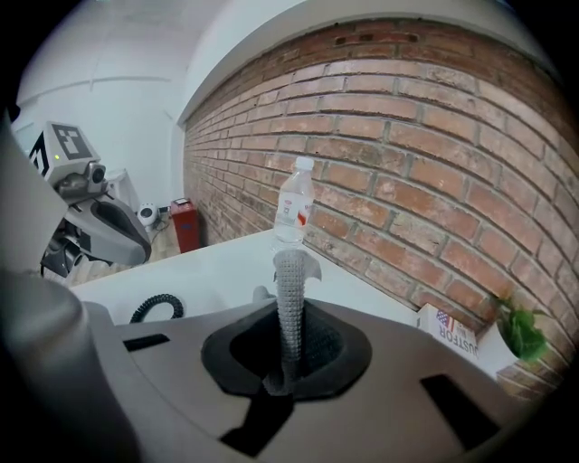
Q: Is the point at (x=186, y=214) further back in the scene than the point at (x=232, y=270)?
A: Yes.
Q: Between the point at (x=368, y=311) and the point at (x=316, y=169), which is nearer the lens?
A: The point at (x=368, y=311).
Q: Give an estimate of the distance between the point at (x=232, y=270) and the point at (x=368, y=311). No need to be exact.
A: Approx. 289 millimetres.
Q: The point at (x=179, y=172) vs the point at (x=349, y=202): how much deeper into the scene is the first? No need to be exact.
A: Approx. 1396 millimetres.
